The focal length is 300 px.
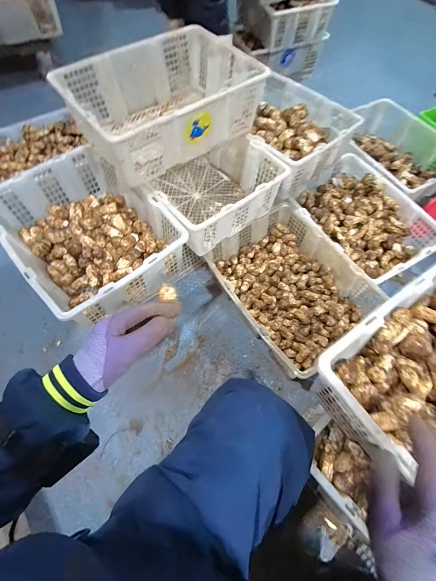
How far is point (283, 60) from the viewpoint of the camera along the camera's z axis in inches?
57.67

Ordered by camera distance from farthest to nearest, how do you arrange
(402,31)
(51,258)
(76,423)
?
(402,31) > (51,258) > (76,423)

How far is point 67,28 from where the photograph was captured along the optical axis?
5.888ft

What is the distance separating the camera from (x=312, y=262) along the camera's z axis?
0.958 meters

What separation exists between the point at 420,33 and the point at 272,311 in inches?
83.61

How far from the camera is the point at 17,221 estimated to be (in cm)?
84.8

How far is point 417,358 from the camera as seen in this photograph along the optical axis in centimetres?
48.4

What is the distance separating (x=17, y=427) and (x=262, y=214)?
0.819 metres

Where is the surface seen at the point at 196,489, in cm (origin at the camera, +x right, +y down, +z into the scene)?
(-2.5, 23.5, 35.4)

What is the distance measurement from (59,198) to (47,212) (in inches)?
2.48

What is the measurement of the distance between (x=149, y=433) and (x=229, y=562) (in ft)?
1.667

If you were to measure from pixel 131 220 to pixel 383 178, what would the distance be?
2.865 ft

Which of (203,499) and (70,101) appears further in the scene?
(70,101)

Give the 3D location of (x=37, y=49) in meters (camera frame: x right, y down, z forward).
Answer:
(-0.820, -1.098, 1.367)

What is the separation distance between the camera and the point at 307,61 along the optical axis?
1.516 m

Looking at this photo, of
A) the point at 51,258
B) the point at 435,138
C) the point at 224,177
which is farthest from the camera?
the point at 435,138

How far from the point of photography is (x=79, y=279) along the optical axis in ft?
2.591

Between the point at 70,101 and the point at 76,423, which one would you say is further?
the point at 70,101

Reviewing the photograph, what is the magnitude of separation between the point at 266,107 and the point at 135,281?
0.825 meters

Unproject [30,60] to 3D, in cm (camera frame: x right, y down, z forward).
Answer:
(-87.9, -107.5, 140.6)

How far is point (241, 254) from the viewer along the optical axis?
38.55 inches

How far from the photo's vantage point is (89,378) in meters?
0.318

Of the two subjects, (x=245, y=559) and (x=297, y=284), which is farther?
(x=297, y=284)
